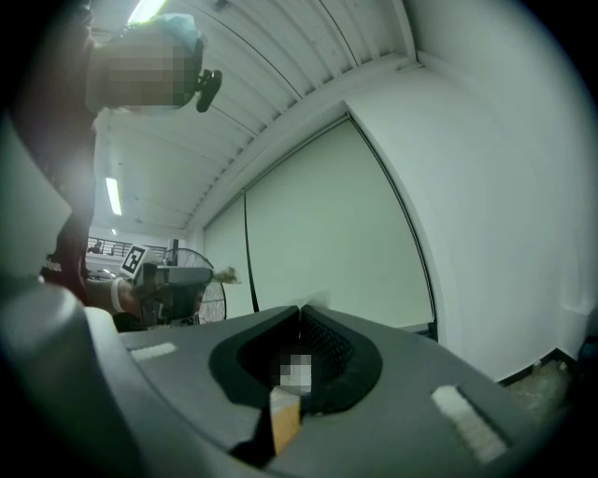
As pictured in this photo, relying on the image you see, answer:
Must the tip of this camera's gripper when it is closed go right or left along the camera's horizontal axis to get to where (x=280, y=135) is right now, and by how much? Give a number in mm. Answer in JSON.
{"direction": "left", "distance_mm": 230}

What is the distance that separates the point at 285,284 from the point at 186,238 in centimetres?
364.3

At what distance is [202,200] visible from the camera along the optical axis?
2.440 m

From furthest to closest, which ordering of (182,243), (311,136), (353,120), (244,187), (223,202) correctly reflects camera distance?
(182,243), (223,202), (244,187), (311,136), (353,120)

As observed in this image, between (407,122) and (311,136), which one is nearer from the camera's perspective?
(407,122)

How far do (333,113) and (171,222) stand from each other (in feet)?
13.540

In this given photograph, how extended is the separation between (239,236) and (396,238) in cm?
188.2

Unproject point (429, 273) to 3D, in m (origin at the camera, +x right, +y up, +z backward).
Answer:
(0.803, -0.236, -0.693)

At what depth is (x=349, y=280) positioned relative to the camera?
1.009 metres

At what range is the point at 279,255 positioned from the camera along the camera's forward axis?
1.444 m

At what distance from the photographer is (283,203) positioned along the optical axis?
1.516 meters

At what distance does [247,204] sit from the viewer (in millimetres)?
1939

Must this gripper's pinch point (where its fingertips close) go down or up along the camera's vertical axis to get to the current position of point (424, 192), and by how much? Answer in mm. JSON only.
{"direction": "up", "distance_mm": 295}

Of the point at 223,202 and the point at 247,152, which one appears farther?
the point at 223,202

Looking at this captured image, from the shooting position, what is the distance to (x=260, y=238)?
1.663 metres

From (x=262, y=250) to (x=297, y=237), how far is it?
53.0 cm

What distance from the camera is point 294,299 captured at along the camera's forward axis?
1267 millimetres

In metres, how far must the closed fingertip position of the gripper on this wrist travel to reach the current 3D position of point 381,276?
0.989

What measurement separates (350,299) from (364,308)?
12.4 centimetres

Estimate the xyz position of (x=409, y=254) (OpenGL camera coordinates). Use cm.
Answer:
(71.7, -12.5, -80.0)

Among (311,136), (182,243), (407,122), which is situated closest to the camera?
(407,122)

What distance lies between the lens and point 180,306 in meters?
0.203

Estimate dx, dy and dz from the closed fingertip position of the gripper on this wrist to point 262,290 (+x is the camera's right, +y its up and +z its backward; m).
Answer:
(-0.453, -0.586, -1.428)

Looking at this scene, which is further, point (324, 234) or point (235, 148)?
point (235, 148)

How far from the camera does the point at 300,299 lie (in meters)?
1.225

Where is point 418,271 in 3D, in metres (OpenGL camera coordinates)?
(0.759, -0.233, -0.753)

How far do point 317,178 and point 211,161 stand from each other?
5.353ft
